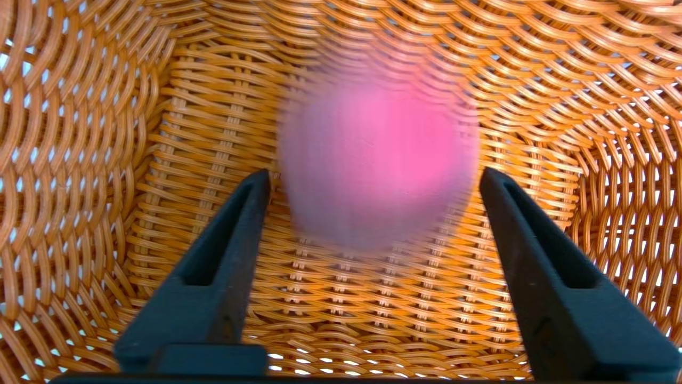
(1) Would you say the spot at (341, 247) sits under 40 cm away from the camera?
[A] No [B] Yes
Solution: [B] Yes
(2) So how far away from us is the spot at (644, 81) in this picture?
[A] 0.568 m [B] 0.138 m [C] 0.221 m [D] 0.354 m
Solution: [B] 0.138 m
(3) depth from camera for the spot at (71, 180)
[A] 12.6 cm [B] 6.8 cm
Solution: [A] 12.6 cm
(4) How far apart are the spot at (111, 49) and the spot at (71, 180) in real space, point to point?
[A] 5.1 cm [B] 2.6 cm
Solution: [A] 5.1 cm
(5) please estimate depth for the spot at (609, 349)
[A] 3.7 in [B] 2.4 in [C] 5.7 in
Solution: [B] 2.4 in
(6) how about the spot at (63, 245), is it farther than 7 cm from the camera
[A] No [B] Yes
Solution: [B] Yes
